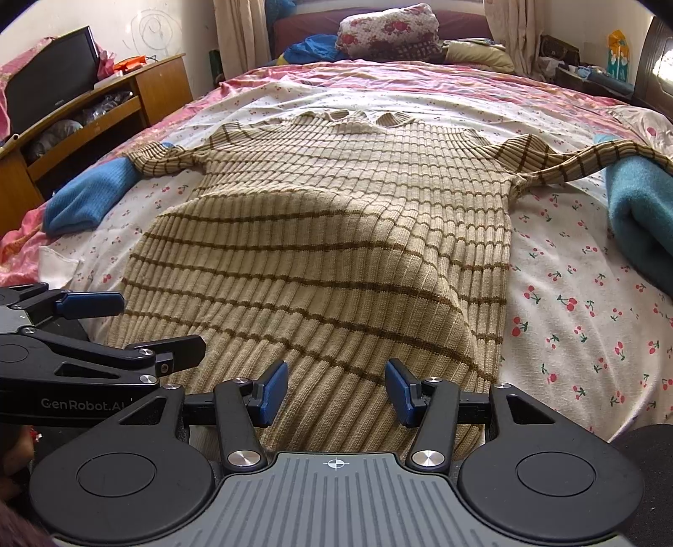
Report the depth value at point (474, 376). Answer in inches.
6.2
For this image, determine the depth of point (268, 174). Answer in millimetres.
334
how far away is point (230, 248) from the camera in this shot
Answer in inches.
10.7
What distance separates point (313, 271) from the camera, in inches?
9.1
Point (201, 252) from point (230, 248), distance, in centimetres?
3.2
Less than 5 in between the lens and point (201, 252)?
no
